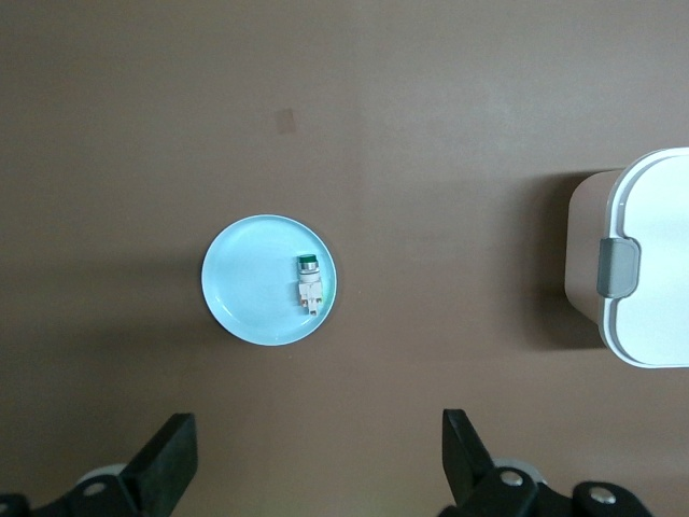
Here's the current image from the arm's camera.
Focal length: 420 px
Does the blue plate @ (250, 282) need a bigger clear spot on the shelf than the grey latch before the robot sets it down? yes
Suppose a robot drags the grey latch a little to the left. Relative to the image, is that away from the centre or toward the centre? toward the centre
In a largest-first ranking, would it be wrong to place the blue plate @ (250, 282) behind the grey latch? yes
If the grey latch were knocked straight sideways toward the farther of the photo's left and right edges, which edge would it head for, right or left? left
